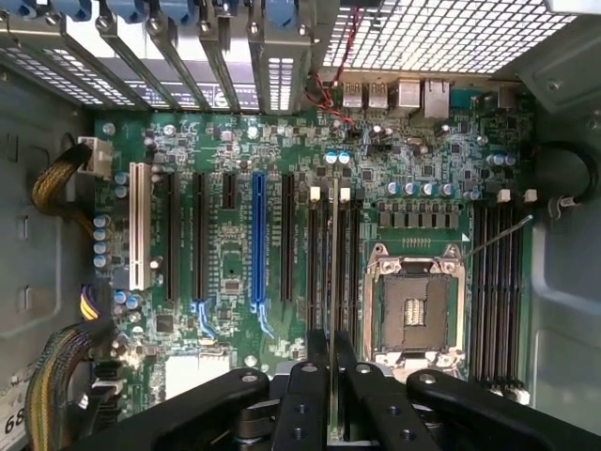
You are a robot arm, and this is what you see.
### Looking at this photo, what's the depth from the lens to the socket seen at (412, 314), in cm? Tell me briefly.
About 27.4 cm from the camera.

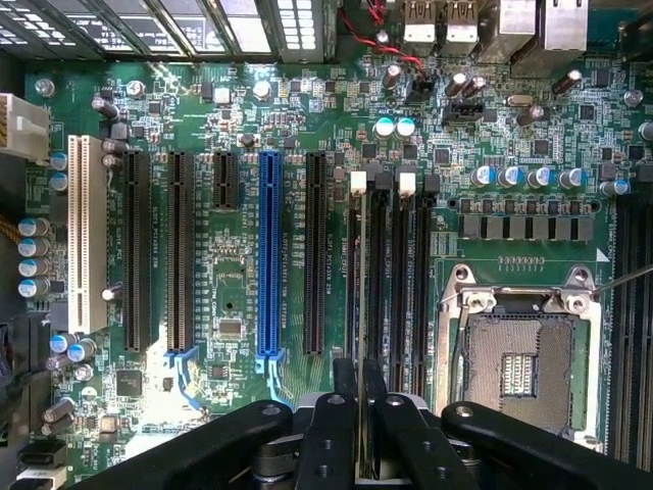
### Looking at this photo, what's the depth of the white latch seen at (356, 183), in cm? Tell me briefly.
About 16.8 cm from the camera.

